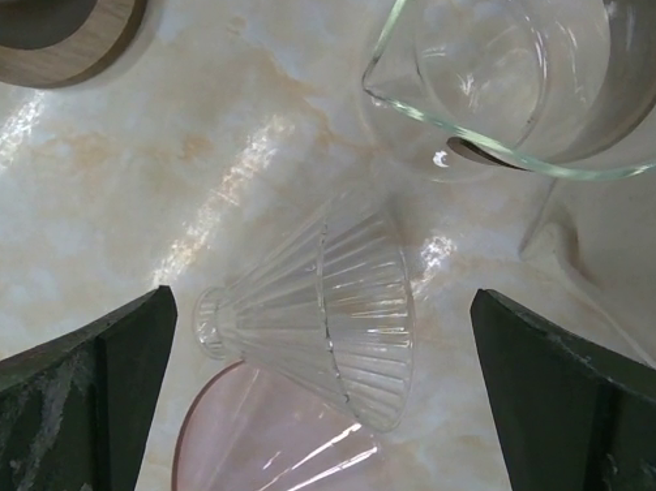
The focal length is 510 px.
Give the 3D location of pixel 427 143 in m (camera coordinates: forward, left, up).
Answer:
(0.232, -0.045, 0.047)

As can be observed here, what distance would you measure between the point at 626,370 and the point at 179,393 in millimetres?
217

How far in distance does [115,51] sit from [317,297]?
143 millimetres

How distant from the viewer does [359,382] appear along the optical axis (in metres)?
0.25

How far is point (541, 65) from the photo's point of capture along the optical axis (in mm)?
225

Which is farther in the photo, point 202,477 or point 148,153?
point 202,477

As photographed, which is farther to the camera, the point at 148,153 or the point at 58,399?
the point at 148,153

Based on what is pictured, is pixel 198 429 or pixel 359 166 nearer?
pixel 359 166

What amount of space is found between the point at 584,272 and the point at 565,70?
3.70 inches

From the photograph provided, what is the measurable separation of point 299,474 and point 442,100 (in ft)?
0.65

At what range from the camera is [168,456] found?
10.38 inches

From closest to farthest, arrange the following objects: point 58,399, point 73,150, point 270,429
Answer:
point 58,399 → point 73,150 → point 270,429

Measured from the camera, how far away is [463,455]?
0.26 m

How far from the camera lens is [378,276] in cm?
24.4

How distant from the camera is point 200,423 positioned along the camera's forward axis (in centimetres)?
26.0

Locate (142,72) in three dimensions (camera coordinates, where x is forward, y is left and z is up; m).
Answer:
(0.229, 0.083, 0.078)

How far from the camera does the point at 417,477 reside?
26.3 cm

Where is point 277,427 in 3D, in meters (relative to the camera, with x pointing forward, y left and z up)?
(0.259, 0.025, -0.092)

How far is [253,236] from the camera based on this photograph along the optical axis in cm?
24.1

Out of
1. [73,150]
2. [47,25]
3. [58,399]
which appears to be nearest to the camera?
[58,399]

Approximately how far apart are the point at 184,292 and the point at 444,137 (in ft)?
0.47

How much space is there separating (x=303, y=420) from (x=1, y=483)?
0.20 metres

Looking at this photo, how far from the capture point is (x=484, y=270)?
0.24 meters
